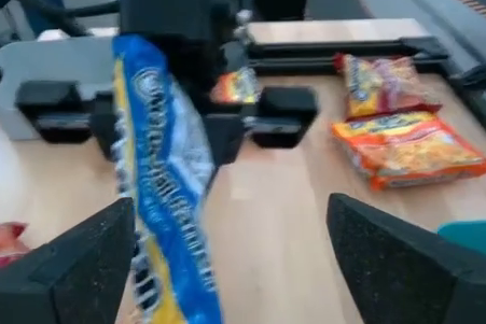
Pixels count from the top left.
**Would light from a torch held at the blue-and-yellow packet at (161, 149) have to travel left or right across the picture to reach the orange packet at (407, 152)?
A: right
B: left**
A

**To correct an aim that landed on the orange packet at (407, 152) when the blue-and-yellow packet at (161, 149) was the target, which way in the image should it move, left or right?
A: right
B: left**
B

